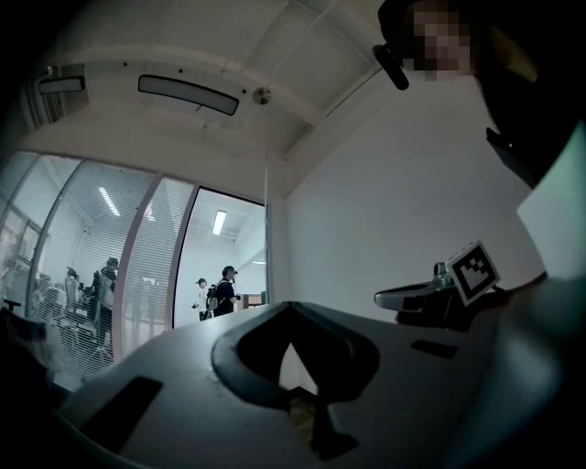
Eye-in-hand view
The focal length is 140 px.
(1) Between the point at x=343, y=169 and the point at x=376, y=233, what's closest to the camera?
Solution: The point at x=376, y=233.
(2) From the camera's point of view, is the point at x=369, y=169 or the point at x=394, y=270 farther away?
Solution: The point at x=369, y=169.
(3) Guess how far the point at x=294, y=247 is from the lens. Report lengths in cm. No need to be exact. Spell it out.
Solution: One hundred sixty-three centimetres.
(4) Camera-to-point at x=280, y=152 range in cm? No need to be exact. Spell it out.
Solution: Two hundred fifty-seven centimetres.
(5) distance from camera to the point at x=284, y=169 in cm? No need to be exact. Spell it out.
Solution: Two hundred thirty-nine centimetres.
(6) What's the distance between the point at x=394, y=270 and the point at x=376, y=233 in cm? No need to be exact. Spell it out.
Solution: Twenty-eight centimetres.
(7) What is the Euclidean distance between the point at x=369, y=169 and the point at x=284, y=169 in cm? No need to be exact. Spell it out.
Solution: One hundred seventy-three centimetres.
